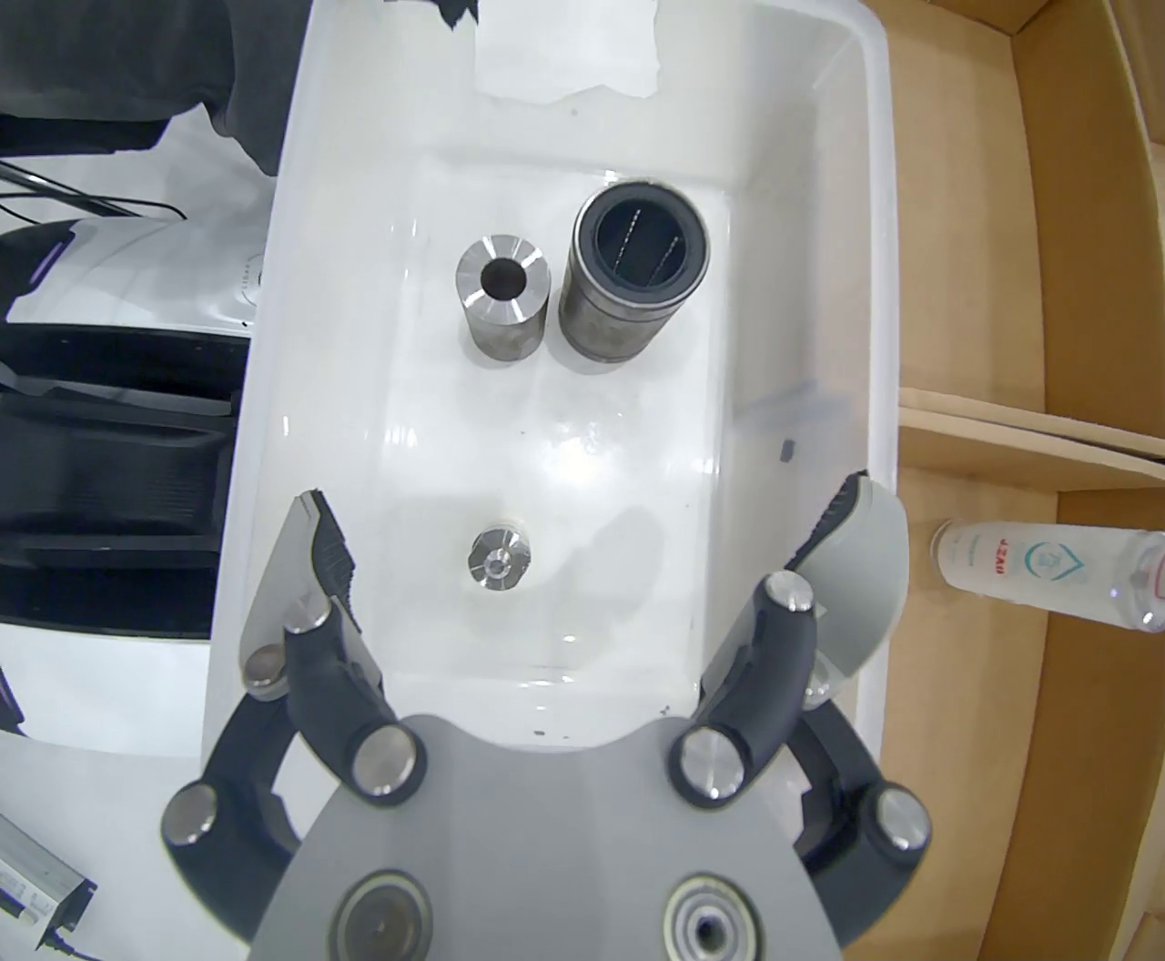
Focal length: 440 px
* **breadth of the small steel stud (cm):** 2.3
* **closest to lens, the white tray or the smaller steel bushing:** white tray
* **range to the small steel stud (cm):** 16.6
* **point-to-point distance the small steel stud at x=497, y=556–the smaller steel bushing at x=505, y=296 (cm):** 10.6
